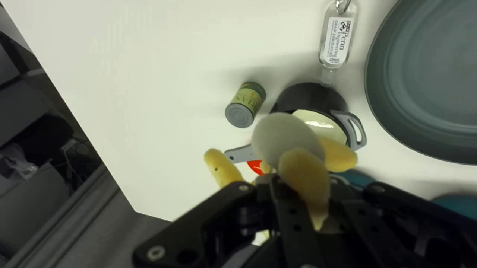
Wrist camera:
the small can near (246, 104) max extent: 72 mm.
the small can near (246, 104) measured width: 40 mm.
